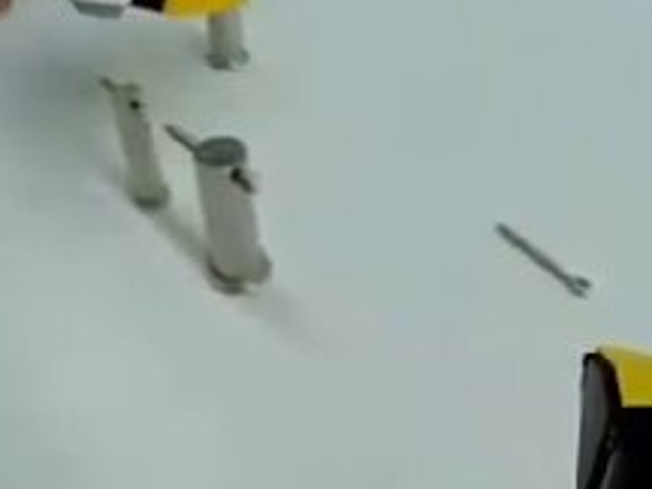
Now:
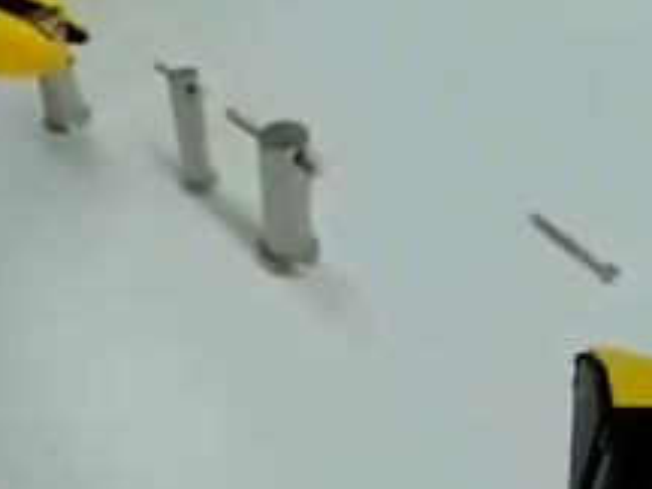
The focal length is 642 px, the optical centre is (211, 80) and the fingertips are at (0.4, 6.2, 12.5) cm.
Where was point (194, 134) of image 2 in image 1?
[142, 149]
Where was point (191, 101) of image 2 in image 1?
[136, 116]
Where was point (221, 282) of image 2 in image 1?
[169, 301]
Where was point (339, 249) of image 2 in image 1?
[291, 265]
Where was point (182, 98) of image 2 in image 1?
[126, 113]
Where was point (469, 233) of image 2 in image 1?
[430, 246]
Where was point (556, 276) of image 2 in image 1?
[523, 289]
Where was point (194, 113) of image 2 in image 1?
[140, 128]
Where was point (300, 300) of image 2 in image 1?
[251, 319]
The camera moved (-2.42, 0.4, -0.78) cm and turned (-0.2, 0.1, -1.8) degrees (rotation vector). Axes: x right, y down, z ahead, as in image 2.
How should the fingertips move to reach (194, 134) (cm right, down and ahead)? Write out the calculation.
Same point in image 1: (142, 149)
Lens distortion: small
Without the rotation = (142, 149) rotated by (0.2, -0.1, 1.8) degrees = (139, 145)
Disparity in x = 139 - 194 = -55 px
Pixels from centre = 139 - 211 = -72 px
Depth = (focal length × move right - pixels from centre × move ahead) / disparity = (642 × (-2.42) - (-72) × (-0.78)) / (-55) = (-1553.64 - 56.16) / (-55) = -1609.8 / (-55) = 29.3 cm
Right of the camera = (x - centre x) × depth / focal length = (194 - 211) × 29.3 / 642 = -0.8 cm
Down from the camera = (y - centre y) × depth / focal length = (134 - 80) × 29.3 / 642 = 2.5 cm
Offset = (right, down, depth) - fingertips = (-0.8, 2.5, 29.3) - (0.4, 6.2, 12.5) = (-1.2, -3.7, 16.8) cm
Between the fingers? no
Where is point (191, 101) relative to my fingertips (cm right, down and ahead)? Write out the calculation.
Same point in image 1: (136, 116)
Lens distortion: small
Without the rotation = (136, 116) rotated by (0.2, -0.1, 1.8) degrees = (134, 111)
Disparity in x = 134 - 191 = -57 px
Pixels from centre = 134 - 211 = -77 px
Depth = (focal length × move right - pixels from centre × move ahead) / disparity = (642 × (-2.42) - (-77) × (-0.78)) / (-57) = (-1553.64 - 60.06) / (-57) = -1613.7 / (-57) = 28.3 cm
Right of the camera = (x - centre x) × depth / focal length = (191 - 211) × 28.3 / 642 = -0.9 cm
Down from the camera = (y - centre y) × depth / focal length = (101 - 80) × 28.3 / 642 = 0.9 cm
Offset = (right, down, depth) - fingertips = (-0.9, 0.9, 28.3) - (0.4, 6.2, 12.5) = (-1.3, -5.3, 15.8) cm
Between the fingers? no
